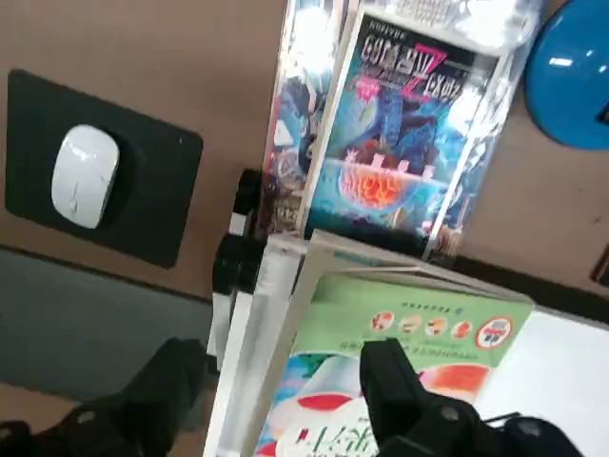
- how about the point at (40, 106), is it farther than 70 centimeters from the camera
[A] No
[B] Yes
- A
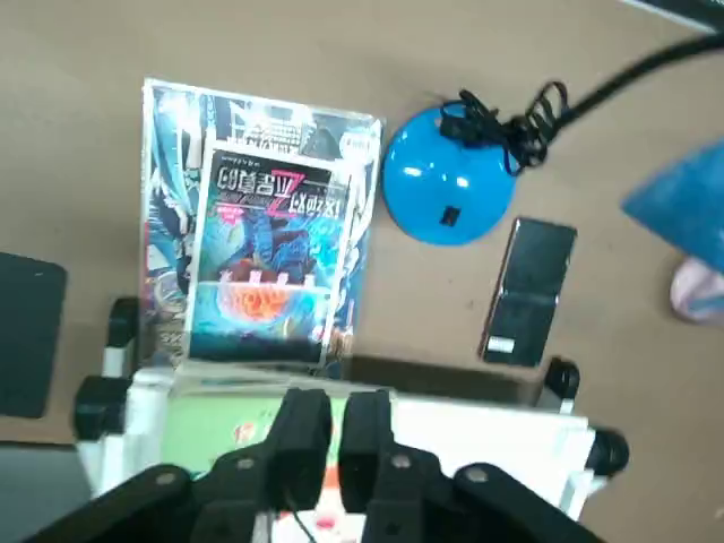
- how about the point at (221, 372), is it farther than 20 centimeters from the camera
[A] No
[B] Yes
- B
